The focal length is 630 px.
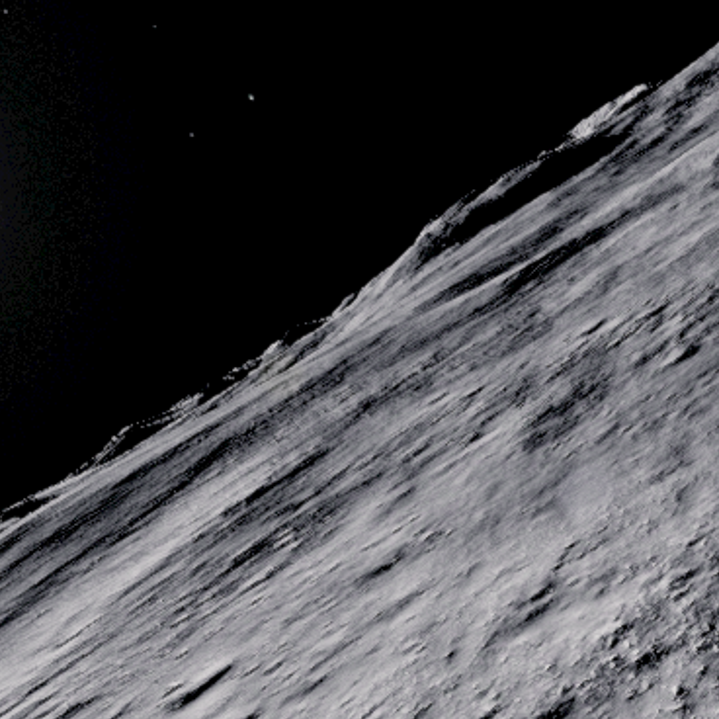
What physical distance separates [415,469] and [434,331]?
28.9m

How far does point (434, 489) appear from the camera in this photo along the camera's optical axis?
1803 cm

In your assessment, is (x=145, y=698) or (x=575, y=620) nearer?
(x=575, y=620)

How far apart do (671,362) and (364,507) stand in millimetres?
10354

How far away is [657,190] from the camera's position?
5362 cm

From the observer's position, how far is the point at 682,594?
757 cm

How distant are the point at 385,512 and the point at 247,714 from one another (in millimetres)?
8240

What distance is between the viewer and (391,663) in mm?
9918

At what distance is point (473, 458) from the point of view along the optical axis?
737 inches

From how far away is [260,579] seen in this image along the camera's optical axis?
19.0 metres

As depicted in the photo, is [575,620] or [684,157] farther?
[684,157]

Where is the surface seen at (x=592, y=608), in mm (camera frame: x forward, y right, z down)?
(8357, 3348, 3580)

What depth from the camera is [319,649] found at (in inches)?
472

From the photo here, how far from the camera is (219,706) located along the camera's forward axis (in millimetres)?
11902

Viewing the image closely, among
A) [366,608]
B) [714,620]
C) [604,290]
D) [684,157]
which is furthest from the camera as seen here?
[684,157]

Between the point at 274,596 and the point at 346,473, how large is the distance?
953 centimetres

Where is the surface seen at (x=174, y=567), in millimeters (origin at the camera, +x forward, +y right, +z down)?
(27260, -7981, 9219)

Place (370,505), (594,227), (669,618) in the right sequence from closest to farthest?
(669,618) < (370,505) < (594,227)

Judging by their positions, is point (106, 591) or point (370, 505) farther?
point (106, 591)

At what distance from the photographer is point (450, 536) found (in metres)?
14.1

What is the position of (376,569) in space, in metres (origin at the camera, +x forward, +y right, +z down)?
(14.63, 0.43, 5.12)

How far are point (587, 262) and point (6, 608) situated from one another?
4350 cm

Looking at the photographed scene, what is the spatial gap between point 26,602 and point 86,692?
1007 inches
